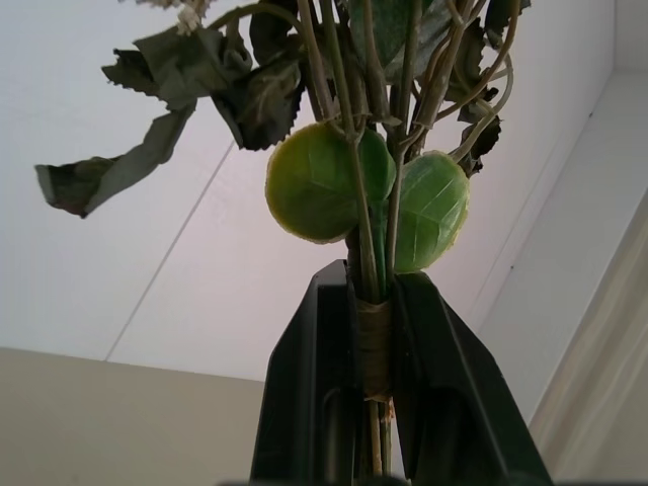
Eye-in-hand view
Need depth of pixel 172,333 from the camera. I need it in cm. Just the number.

61.6

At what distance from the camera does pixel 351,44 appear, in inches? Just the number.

3.3

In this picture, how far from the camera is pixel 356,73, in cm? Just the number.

8.3

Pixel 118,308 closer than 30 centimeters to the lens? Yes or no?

no

